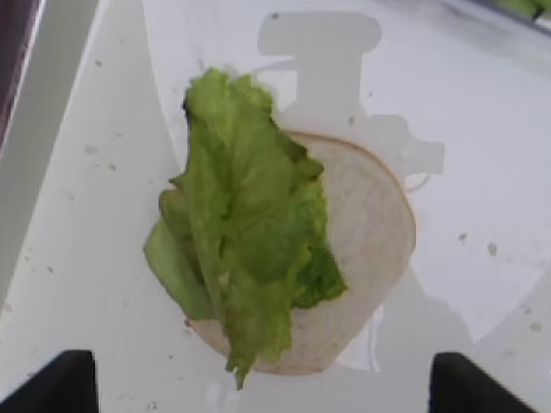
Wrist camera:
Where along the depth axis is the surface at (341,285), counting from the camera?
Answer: 21.7 centimeters
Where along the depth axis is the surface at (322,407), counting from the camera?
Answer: 25.3 centimeters
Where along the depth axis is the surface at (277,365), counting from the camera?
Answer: 24.5 centimeters
